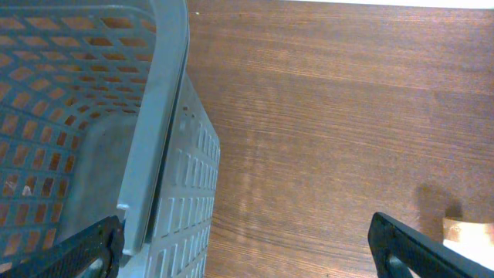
end effector tip to the grey perforated basket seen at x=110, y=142 distance ... 374 mm
